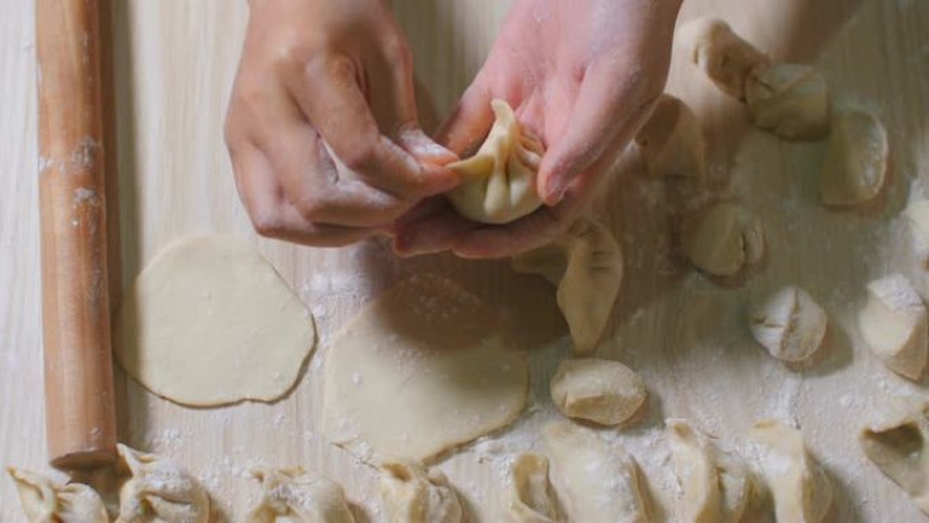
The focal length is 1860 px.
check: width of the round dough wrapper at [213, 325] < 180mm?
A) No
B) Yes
B) Yes

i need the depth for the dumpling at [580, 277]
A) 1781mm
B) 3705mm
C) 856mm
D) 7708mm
C) 856mm

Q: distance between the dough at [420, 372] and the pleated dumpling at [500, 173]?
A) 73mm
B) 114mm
B) 114mm

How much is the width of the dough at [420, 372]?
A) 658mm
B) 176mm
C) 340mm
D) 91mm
D) 91mm

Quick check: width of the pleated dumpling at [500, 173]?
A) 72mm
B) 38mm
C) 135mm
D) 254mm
B) 38mm

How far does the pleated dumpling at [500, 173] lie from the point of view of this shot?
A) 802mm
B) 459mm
A) 802mm

